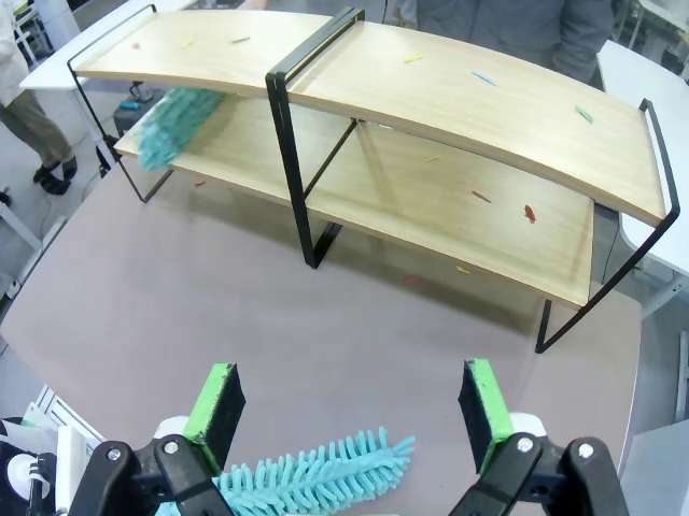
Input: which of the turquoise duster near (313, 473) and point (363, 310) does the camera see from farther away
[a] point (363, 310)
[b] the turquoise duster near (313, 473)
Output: a
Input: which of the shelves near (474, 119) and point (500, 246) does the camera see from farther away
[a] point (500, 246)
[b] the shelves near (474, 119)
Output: a
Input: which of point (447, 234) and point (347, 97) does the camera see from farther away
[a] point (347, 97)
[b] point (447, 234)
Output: b
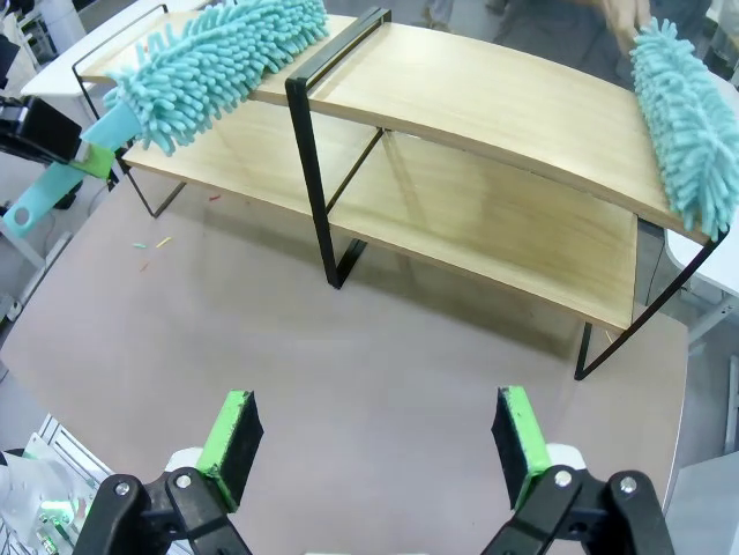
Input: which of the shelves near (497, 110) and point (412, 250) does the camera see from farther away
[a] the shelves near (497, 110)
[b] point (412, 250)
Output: b
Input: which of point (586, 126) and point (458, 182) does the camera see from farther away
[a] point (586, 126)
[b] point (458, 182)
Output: b
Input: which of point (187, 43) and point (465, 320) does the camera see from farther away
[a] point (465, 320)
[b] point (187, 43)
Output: a
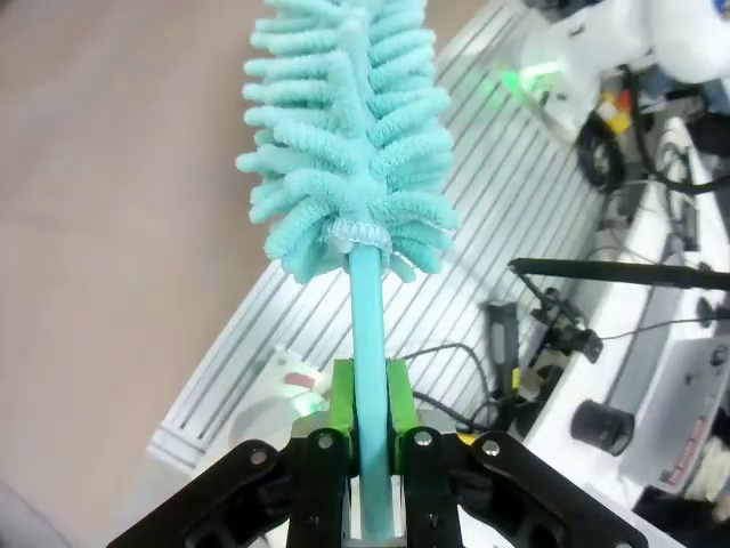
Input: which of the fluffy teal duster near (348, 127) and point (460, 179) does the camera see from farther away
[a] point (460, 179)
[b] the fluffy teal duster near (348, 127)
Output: a
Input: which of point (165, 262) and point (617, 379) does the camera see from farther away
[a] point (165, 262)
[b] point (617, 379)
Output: b
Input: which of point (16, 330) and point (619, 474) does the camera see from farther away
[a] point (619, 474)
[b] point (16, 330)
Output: a
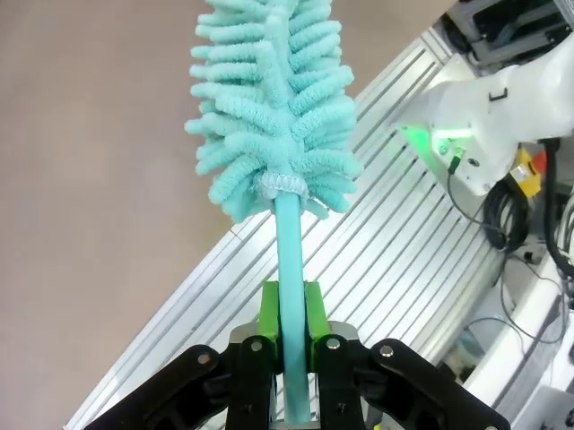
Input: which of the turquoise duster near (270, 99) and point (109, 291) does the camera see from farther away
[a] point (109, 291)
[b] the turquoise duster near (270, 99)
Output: a
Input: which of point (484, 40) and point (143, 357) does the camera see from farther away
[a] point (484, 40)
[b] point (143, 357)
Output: a
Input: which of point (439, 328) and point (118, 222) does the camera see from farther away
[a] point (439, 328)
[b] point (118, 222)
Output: a
